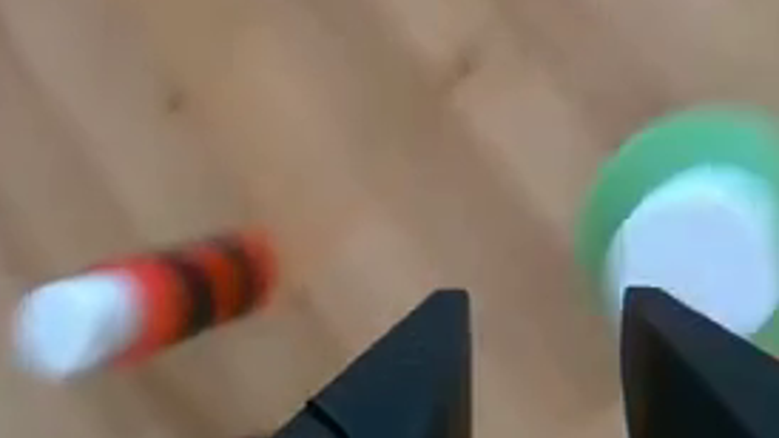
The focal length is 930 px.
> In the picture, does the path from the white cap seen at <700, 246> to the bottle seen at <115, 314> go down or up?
down
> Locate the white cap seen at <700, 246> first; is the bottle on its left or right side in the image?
left
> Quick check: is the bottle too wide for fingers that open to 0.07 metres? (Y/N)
N
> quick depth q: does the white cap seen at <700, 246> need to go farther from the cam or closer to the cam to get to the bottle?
farther
